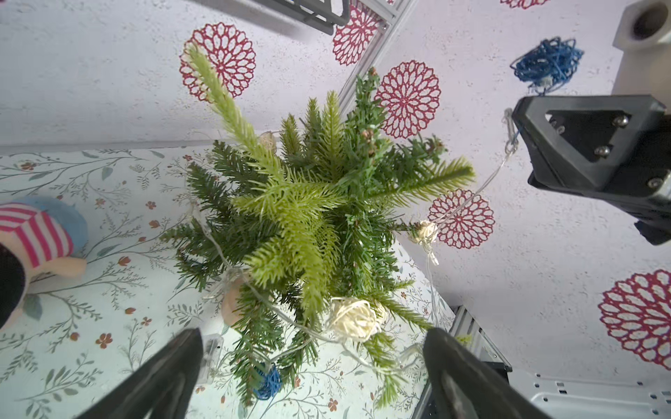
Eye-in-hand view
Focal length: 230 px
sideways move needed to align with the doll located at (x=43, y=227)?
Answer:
0.333 m left.
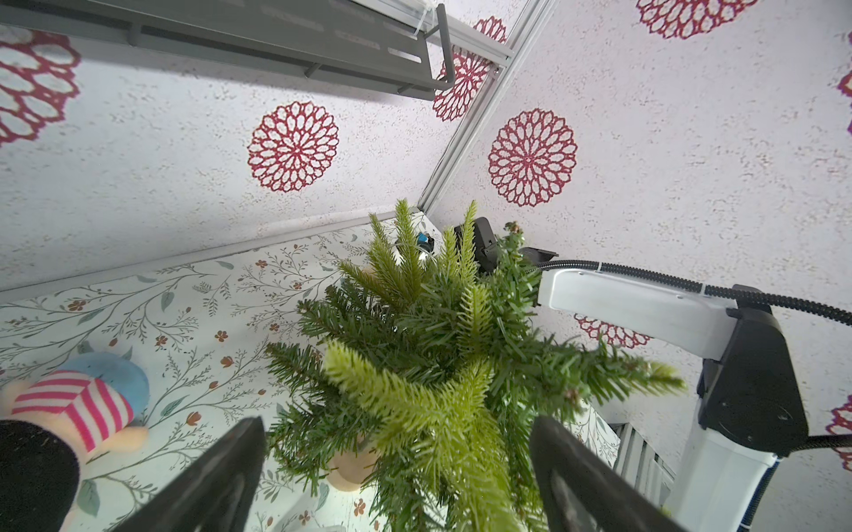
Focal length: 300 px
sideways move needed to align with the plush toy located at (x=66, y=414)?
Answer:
0.312 m left.
